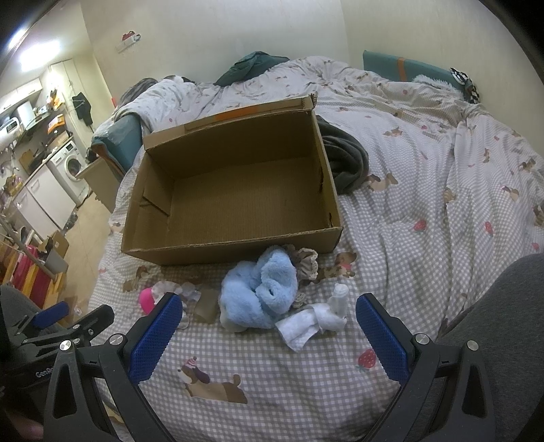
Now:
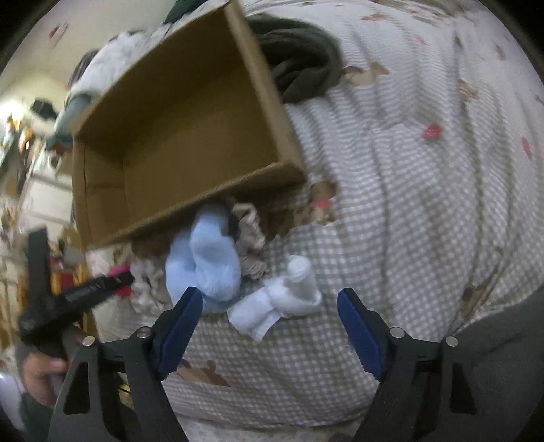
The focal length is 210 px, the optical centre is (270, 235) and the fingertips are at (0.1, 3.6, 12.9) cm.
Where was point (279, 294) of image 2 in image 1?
[321, 311]
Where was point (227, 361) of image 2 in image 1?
[255, 375]
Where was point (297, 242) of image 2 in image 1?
[328, 286]
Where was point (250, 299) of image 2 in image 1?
[296, 316]
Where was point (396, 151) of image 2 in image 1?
[395, 237]
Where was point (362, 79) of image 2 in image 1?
[378, 186]
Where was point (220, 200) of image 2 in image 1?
[282, 245]
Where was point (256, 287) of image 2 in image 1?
[300, 310]
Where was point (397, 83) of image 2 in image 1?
[401, 191]
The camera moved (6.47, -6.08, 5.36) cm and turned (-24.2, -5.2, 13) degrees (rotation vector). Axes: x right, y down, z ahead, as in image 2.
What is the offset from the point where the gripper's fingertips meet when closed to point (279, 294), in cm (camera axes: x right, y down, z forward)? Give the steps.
Same point in image 1: (321, 311)
Lens distortion: small
Without the rotation = (321, 311) rotated by (24.2, 5.2, -13) degrees = (345, 206)
Shift in y = 206 − 294 = -88 px
Pixels from centre = 206 − 235 = -29 px
Depth = (focal length × move down − pixels from centre × move ahead) / shift = (210 × (-6.08) − (-29) × 5.36) / (-88) = (-1276.8 − (-155.44)) / (-88) = -1121.36 / (-88) = 12.7 cm
Right of the camera = (x − centre x) × depth / focal length = (279 − 270) × 12.7 / 210 = 0.5 cm
Down from the camera = (y − centre y) × depth / focal length = (294 − 235) × 12.7 / 210 = 3.6 cm
From the fingertips = (right, down, depth) − fingertips = (0.5, 3.6, 12.7) − (0.1, 3.6, 12.9) = (0.4, 0.0, -0.2) cm
Would the fingertips close on that exact spot? yes
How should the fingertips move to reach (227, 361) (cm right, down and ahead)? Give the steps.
Same point in image 1: (255, 375)
Lens distortion: significant, but it mostly cancels in the depth
Without the rotation = (255, 375) rotated by (24.2, 5.2, -13) degrees = (293, 269)
Shift in y = 269 − 361 = -92 px
Pixels from centre = 269 − 235 = 34 px
Depth = (focal length × move down − pixels from centre × move ahead) / shift = (210 × (-6.08) − 34 × 5.36) / (-92) = (-1276.8 − 182.24) / (-92) = -1459.04 / (-92) = 15.9 cm
Right of the camera ≈ -3.8 cm
Down from the camera ≈ 11.2 cm
From the fingertips = (right, down, depth) − fingertips = (-3.8, 11.2, 15.9) − (0.1, 3.6, 12.9) = (-3.9, 7.6, 3.0) cm
Would the fingertips close on that exact spot? no
